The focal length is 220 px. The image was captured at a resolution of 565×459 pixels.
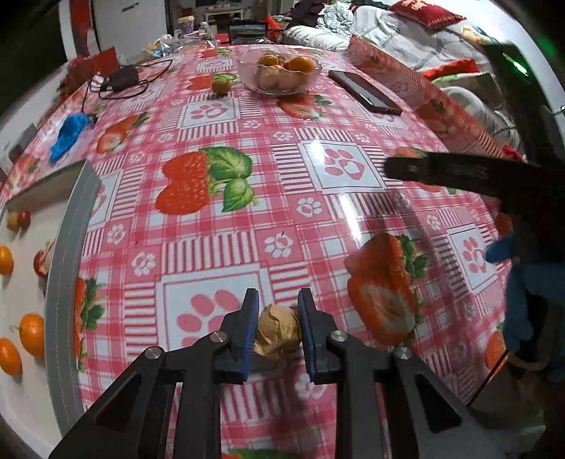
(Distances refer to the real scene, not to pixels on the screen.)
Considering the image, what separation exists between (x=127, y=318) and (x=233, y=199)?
116 mm

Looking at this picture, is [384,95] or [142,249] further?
[384,95]

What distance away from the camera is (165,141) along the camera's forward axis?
7.60 inches

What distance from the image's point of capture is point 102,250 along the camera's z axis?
13.2cm

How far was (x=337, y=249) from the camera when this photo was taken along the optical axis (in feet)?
0.484

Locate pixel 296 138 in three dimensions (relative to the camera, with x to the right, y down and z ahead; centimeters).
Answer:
(2.0, -10.5, 20.4)

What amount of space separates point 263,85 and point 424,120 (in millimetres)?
287

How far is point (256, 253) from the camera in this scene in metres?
0.142

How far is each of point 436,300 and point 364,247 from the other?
0.254 ft

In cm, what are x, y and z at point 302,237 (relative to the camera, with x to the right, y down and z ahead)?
(1.7, -0.3, 15.0)

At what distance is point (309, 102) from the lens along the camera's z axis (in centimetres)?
24.9

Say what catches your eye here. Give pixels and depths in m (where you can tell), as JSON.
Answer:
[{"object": "glass bowl", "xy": [281, 72]}, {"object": "wrinkled tan walnut", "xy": [278, 331], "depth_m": 0.095}, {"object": "white tray", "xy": [25, 293]}]

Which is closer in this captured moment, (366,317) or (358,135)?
(366,317)

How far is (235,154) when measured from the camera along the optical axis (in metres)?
0.186

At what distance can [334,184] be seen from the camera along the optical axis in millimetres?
176

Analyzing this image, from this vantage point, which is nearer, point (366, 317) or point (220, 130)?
point (366, 317)

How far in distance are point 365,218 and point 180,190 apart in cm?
15.1

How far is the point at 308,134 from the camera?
20.9cm
